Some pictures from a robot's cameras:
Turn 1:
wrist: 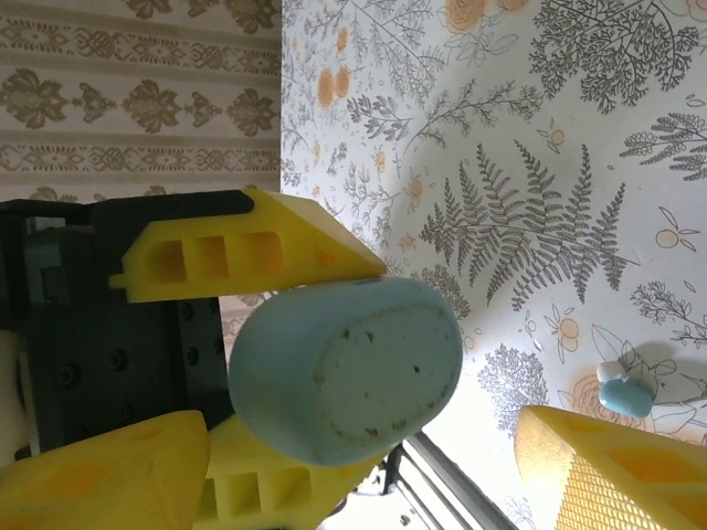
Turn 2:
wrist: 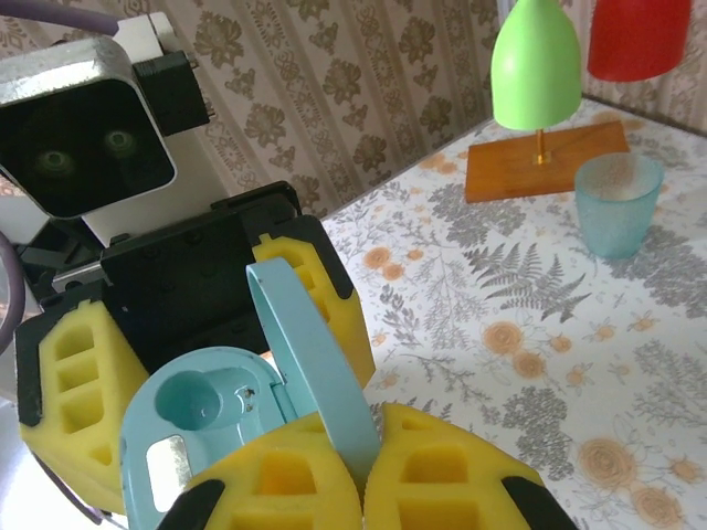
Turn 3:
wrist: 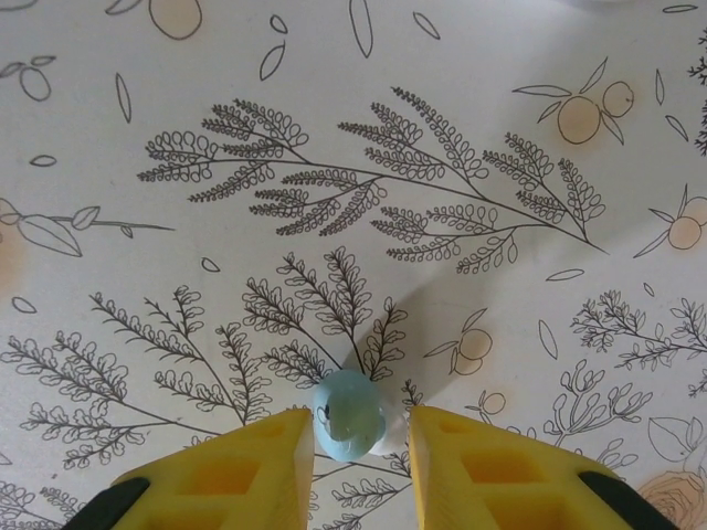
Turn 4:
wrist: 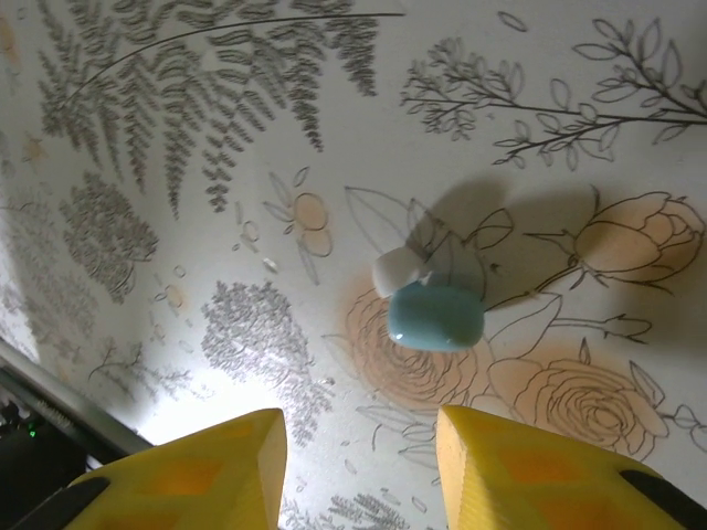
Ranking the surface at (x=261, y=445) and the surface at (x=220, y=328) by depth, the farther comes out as the surface at (x=220, y=328).
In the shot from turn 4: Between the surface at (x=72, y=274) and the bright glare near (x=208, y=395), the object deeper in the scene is the surface at (x=72, y=274).
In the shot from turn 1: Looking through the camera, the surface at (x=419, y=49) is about 31.4cm away.
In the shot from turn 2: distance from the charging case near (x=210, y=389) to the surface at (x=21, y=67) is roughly 9.6cm
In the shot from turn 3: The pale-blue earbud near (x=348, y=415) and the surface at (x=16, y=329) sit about 7.2cm from each other.
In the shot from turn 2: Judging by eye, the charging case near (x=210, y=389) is 11.2cm from the camera.
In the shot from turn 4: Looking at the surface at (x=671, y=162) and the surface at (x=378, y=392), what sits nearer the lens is the surface at (x=671, y=162).
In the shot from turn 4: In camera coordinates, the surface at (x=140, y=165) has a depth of 14.7cm.
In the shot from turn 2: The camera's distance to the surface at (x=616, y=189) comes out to 44.1cm.
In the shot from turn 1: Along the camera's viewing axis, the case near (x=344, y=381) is 8.8cm out.
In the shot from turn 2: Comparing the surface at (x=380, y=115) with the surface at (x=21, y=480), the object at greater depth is the surface at (x=380, y=115).
